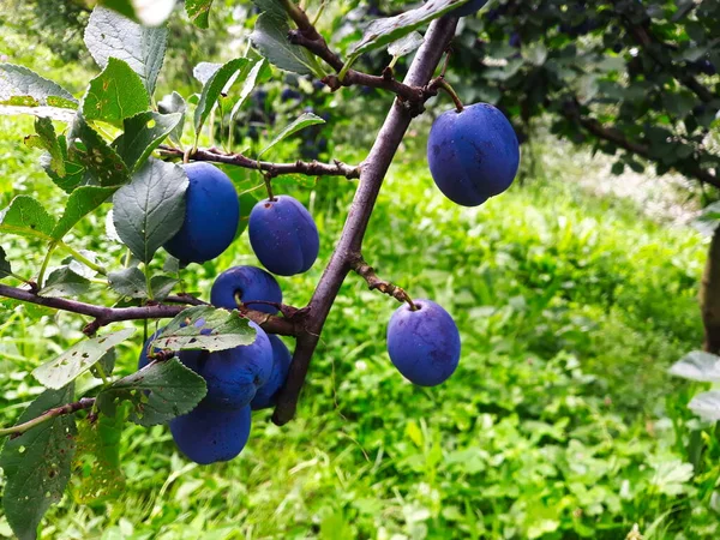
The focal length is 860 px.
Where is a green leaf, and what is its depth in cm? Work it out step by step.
Pixel: (155, 393)
Opposite edges: (96, 402), (205, 385)
Size in the image = √((205 - 96)² + (402 - 385)²) = 110 px
Physical size ≈ 4.1 cm
Distance = focal length × physical size / size in the image = 860 × 4.1 / 110 = 32.1 cm
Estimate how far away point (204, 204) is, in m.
0.349
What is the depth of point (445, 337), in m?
0.418
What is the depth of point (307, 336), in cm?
35.8
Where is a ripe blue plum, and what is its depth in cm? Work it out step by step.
Pixel: (473, 154)
Opposite edges: (469, 205), (475, 103)
Size in the image = √((475 - 469)² + (205 - 103)²) = 102 px
Physical size ≈ 4.6 cm
Distance = focal length × physical size / size in the image = 860 × 4.6 / 102 = 38.8 cm
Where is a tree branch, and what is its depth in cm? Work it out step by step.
Pixel: (359, 215)
Opposite edges: (273, 420), (445, 17)
Size in the image = √((445 - 273)² + (420 - 17)²) = 438 px
Physical size ≈ 18.5 cm
Distance = focal length × physical size / size in the image = 860 × 18.5 / 438 = 36.3 cm
